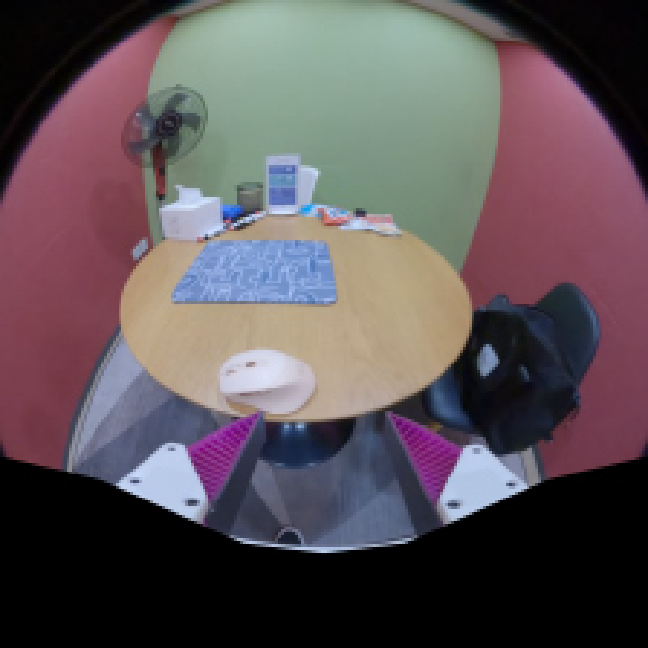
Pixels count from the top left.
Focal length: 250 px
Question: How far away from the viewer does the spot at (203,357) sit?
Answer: 31.3 cm

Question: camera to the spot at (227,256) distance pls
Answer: 52.0 cm

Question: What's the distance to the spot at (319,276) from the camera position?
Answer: 47.8 cm

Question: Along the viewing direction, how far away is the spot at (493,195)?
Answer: 129.8 cm

